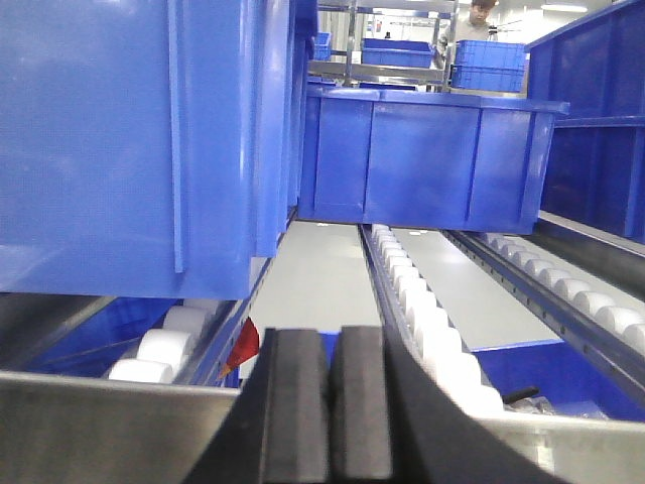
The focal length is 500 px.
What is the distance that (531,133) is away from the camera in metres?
0.640

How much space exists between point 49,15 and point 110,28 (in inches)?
1.02

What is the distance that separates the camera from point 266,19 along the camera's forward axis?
0.865ft

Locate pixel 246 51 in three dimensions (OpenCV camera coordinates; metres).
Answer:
(-0.034, -0.079, 0.230)

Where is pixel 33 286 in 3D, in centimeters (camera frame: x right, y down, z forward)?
(-14.0, 3.0, 24.7)

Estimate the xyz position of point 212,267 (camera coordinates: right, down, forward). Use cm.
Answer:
(-5.5, 2.2, 25.4)

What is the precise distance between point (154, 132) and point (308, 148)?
43.1 cm

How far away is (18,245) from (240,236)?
10.4 cm

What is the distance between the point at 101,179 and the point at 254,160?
0.073m

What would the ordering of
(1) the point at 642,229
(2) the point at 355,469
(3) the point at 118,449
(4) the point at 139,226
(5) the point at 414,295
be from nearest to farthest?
(2) the point at 355,469, (3) the point at 118,449, (4) the point at 139,226, (5) the point at 414,295, (1) the point at 642,229

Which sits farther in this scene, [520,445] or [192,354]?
[192,354]

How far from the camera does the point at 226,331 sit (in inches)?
13.00

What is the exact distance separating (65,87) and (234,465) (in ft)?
0.704

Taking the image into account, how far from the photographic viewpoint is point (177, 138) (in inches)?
9.18

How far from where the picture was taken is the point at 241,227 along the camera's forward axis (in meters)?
0.251

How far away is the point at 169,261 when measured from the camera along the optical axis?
0.249m

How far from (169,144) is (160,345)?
0.380 feet

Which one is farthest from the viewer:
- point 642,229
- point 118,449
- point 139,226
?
point 642,229

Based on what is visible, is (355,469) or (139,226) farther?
(139,226)

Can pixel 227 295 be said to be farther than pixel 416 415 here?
Yes

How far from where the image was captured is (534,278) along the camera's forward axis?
0.515 m

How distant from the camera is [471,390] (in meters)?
0.266

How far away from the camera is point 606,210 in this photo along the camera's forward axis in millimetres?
665
